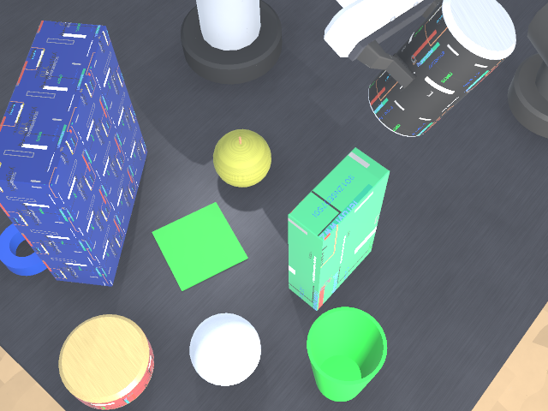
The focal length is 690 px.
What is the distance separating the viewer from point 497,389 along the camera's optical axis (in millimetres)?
1491

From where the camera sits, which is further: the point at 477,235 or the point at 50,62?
the point at 477,235

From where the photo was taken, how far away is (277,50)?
0.84 metres

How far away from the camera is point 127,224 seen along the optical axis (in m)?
0.74

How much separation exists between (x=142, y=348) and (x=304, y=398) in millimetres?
160

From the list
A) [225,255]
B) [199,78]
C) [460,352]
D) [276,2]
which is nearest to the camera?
[460,352]

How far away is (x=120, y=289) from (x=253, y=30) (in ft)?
1.11

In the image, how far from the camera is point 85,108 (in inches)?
23.05

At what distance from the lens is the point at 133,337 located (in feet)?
2.13

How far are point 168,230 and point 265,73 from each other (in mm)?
237

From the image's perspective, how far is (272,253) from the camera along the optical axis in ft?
2.39

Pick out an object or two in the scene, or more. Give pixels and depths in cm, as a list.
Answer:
- ball (225, 349): 61.0 cm
- can (443, 63): 51.9 cm
- box (71, 153): 56.5 cm
- tile (199, 246): 73.0 cm

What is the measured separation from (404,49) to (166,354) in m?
0.37

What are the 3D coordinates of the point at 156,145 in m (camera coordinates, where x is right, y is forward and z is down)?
(-0.137, 0.797, -0.069)

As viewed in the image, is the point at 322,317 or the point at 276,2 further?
the point at 276,2

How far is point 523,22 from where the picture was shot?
2.876 feet

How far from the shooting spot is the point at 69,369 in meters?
0.64

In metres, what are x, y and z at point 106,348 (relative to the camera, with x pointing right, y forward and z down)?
(-0.157, 0.644, 0.135)
